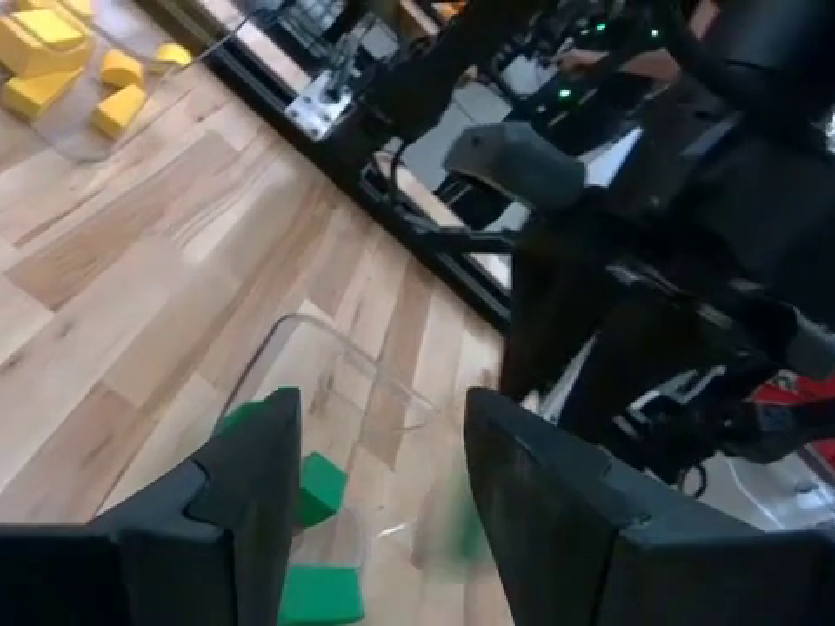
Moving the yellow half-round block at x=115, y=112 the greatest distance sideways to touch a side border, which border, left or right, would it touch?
right

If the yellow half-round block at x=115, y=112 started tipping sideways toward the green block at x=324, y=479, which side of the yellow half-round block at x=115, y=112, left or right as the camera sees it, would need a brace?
right

